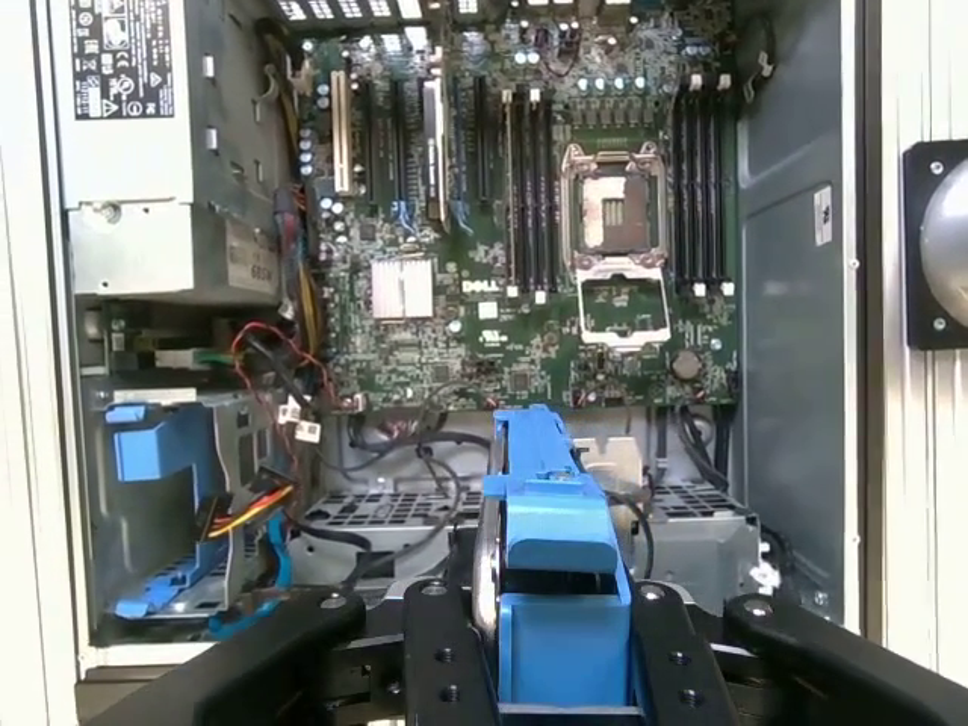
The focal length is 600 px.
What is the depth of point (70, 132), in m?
0.297
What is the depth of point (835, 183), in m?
0.309
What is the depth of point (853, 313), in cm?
30.0
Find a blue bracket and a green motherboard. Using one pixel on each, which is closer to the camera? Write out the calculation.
Blue bracket: pixel (563, 643), depth ≈ 10.1 cm
Green motherboard: pixel (519, 180), depth ≈ 44.0 cm
Comparison: 10.1 < 44.0
Closer: blue bracket
